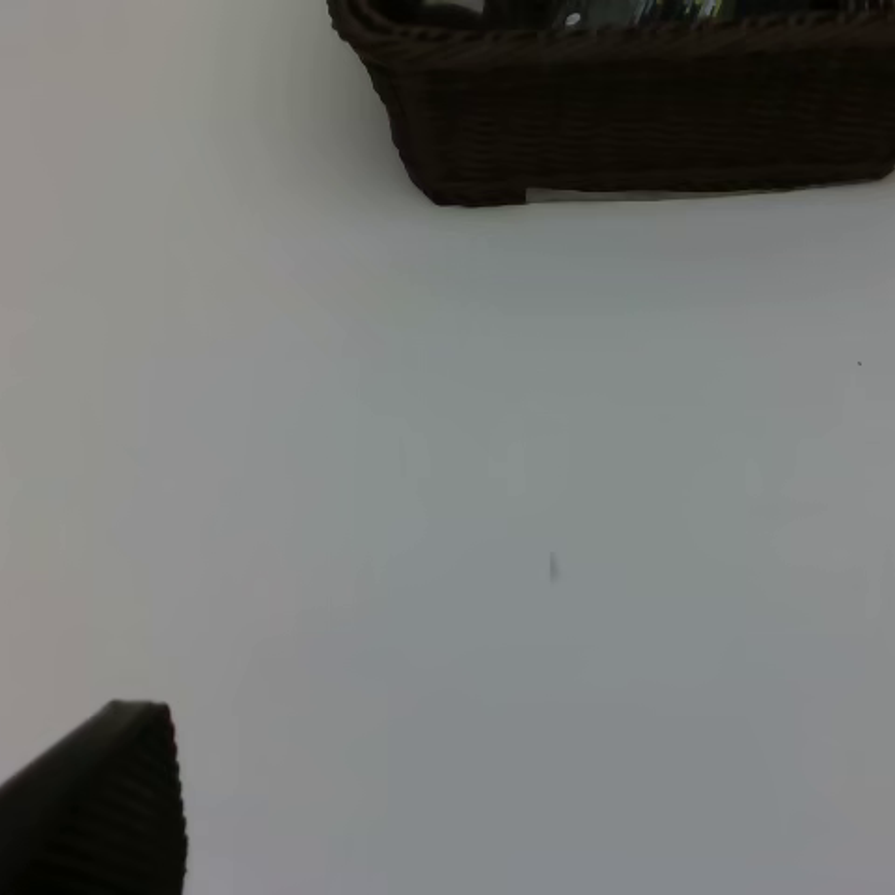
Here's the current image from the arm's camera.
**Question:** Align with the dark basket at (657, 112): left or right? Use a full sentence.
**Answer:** Relative to my fingers, the dark basket at (657, 112) is on my right.

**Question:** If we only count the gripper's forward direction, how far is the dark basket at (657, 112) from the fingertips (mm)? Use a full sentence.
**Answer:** Projected onto the approach axis, the distance from the fingertips to the dark basket at (657, 112) comes to 415 millimetres.

